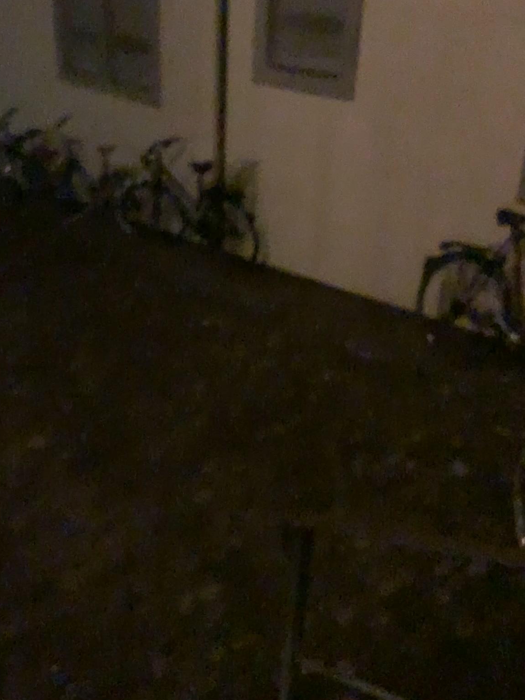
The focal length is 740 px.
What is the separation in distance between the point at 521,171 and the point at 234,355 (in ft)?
6.84

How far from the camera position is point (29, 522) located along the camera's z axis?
3257mm

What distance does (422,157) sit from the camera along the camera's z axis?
16.1 feet

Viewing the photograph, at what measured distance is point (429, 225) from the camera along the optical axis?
5001 mm

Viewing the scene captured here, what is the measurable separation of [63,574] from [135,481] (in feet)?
2.24

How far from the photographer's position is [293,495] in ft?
11.4

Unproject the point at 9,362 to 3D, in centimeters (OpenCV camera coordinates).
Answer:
(-161, 8, 468)

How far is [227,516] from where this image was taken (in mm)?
3325

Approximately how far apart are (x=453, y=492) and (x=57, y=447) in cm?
199

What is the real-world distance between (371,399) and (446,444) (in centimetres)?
60

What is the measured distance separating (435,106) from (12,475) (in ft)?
11.1

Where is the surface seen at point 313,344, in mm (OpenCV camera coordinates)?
(339, -32, 4953)

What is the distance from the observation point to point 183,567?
3015 millimetres

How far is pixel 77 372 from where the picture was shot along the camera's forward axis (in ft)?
15.0

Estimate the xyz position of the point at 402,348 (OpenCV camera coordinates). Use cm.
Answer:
(91, -1, 487)

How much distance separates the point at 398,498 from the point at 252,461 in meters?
0.76

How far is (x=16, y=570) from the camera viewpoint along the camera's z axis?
2.96 m

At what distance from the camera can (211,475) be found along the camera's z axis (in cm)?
362
